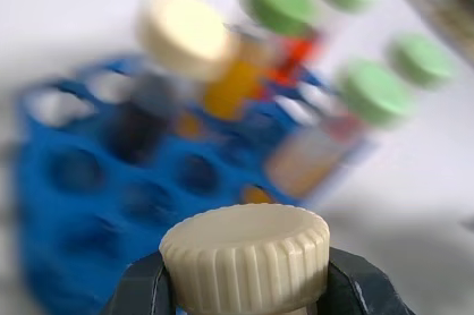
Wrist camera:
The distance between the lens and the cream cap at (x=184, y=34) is 16.7 cm.
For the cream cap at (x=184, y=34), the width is 3.8 cm.
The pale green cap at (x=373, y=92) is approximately 3.5 cm in width.
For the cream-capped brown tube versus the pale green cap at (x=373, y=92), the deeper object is the pale green cap.
